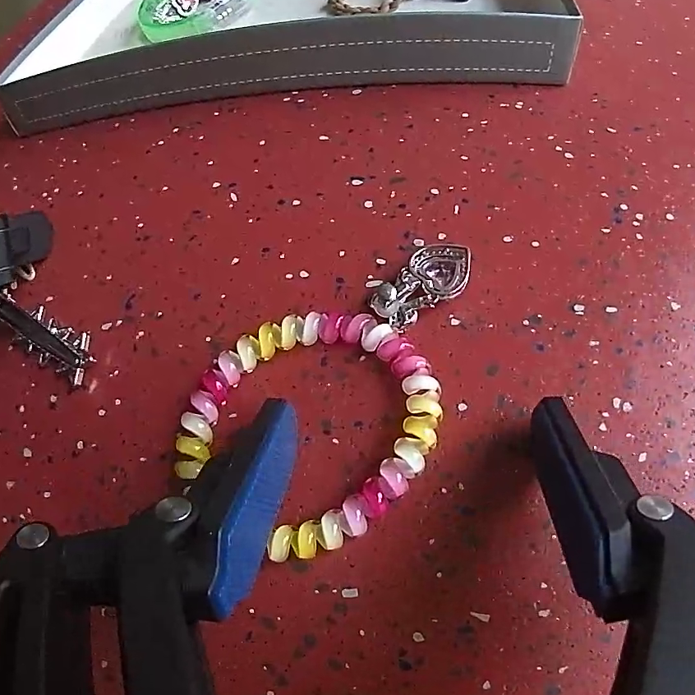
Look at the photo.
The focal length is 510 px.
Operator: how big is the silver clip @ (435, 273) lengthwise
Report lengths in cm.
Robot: close to 3.4 cm
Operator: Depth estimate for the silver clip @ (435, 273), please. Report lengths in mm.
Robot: Around 147 mm.
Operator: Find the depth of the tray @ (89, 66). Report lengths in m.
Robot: Looks like 0.179 m.
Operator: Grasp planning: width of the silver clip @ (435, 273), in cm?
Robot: That'd be about 1.5 cm.
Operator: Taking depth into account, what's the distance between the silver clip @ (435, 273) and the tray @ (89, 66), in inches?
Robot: Just about 7.2 in.
